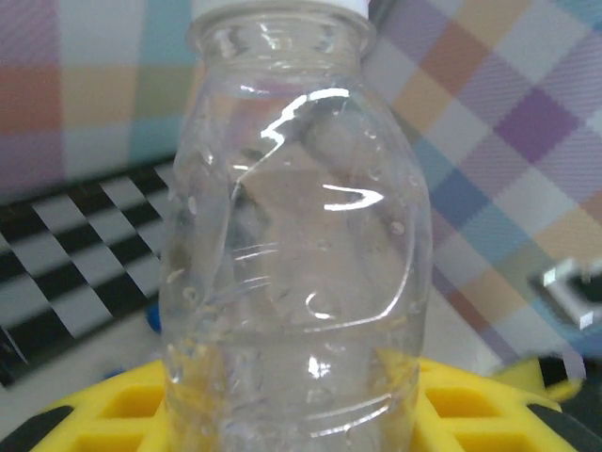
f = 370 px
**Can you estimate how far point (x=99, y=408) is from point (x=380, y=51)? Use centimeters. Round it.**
Around 76 centimeters.

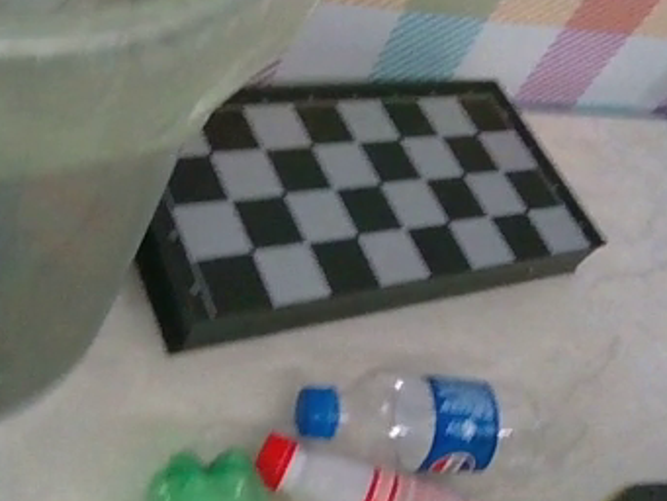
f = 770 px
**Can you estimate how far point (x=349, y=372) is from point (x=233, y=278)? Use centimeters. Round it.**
Around 10 centimeters.

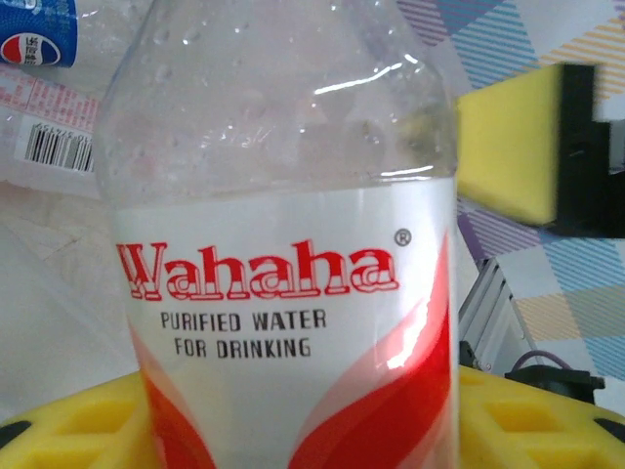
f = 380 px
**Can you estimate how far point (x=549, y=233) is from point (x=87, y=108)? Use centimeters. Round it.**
Around 22 centimeters.

